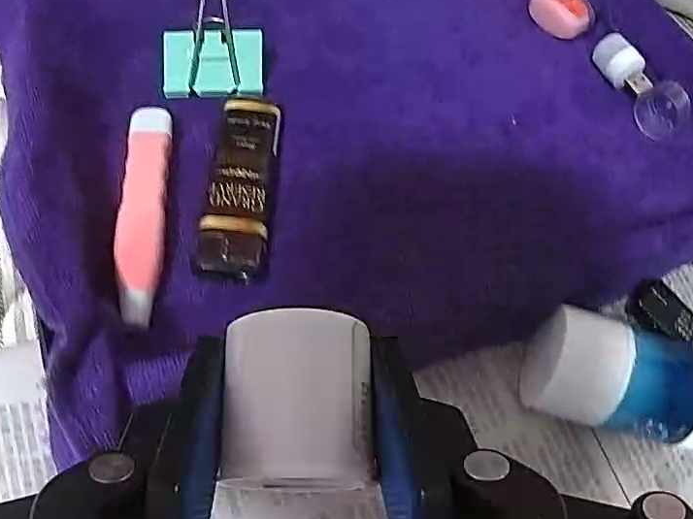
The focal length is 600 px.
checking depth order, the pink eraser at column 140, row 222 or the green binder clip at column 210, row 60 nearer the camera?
The pink eraser
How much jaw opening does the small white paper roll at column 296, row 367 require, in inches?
1.0 inches
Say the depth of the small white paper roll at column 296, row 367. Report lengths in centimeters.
10.2 centimeters
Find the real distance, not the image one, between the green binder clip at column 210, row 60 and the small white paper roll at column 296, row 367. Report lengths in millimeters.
168 millimeters
